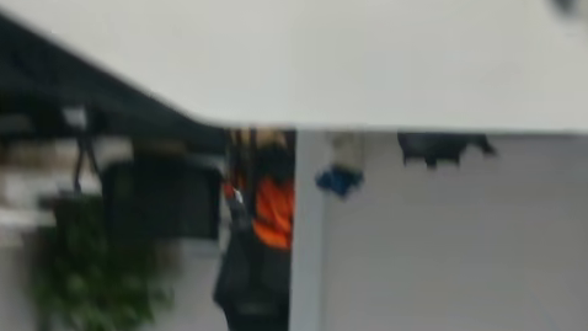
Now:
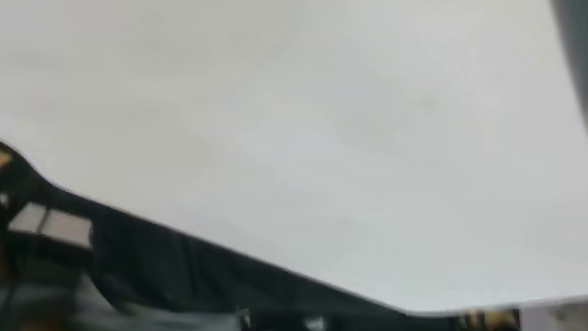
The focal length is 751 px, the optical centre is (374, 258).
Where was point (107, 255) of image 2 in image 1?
out of view
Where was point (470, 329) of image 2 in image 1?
[240, 144]
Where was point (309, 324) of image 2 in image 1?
[68, 113]
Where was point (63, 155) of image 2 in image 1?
out of view
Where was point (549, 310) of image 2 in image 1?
[326, 136]
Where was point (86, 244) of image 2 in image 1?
out of view
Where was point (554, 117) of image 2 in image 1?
out of view
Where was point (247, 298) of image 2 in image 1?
out of view
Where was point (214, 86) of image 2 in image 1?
out of view
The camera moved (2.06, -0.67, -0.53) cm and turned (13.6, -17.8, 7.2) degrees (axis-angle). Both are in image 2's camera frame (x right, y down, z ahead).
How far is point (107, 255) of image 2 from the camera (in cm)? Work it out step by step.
Same point in image 1: out of view, so can't triangulate
Estimated depth ≈ 136.2 cm
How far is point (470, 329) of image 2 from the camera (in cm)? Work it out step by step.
Same point in image 1: (240, 144)
Lens distortion: small
With the camera's turn undone = (240, 144) rotated by (-13.6, 17.8, -7.2) degrees = (474, 327)
Disparity in x = 474 - 470 = 4 px, too small to triangulate
Estimated depth ≈ 308.6 cm
